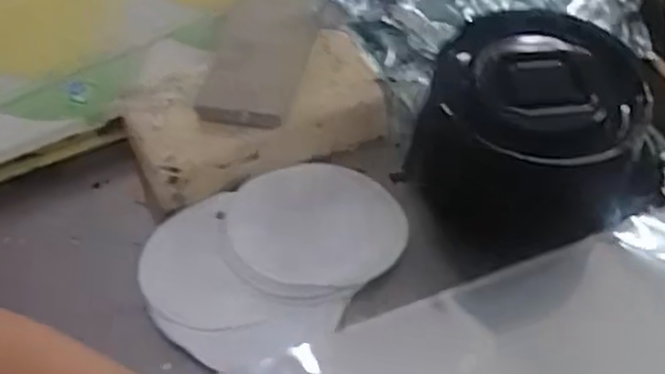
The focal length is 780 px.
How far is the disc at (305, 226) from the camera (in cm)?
61.2
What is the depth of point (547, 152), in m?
0.54
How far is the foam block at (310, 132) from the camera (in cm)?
64.3
